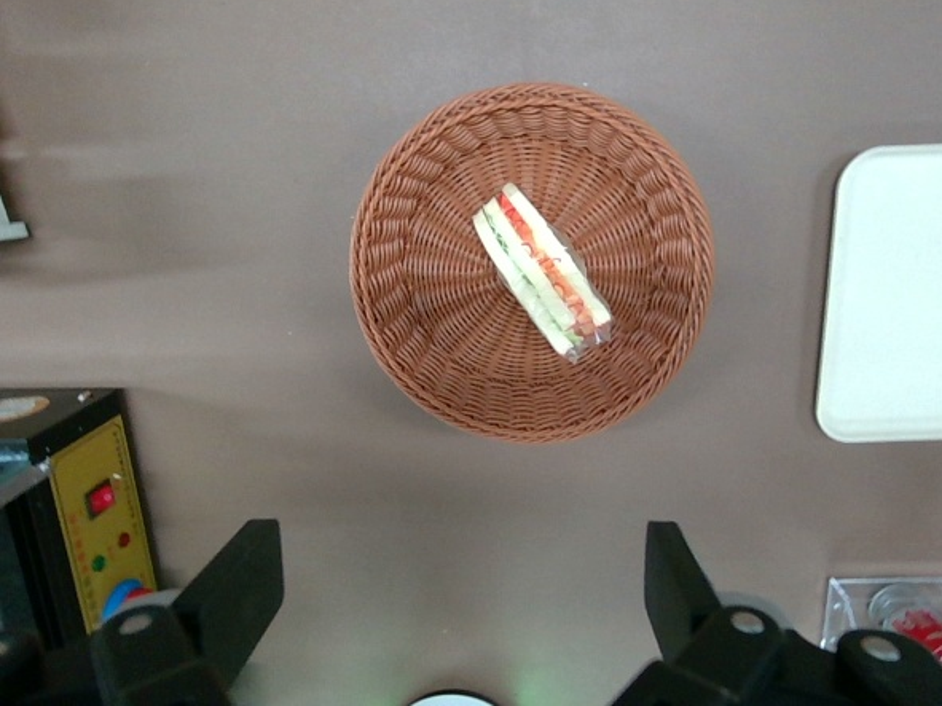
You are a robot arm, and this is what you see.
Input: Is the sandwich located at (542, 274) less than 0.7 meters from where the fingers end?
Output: yep
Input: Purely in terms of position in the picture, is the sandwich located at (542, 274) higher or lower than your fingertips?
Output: higher
